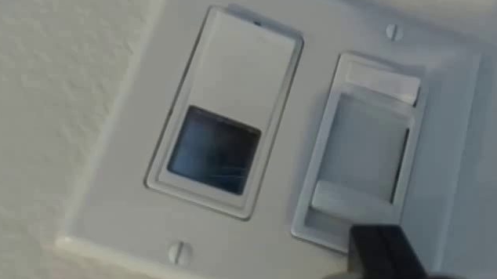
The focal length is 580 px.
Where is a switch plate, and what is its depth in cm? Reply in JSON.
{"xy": [293, 146], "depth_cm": 18.4}
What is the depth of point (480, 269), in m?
0.19
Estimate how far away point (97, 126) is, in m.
0.18
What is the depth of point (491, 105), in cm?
21.1
